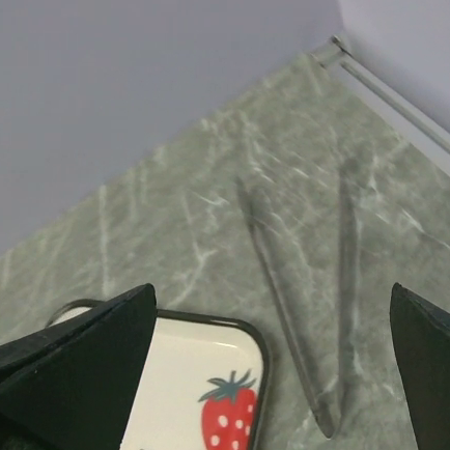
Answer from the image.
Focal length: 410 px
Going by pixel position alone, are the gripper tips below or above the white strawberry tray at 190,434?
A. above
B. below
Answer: A.
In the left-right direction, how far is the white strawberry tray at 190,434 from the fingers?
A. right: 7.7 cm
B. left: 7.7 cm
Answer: B.
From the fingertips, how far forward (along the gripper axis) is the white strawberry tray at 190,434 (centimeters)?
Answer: 1.9 cm
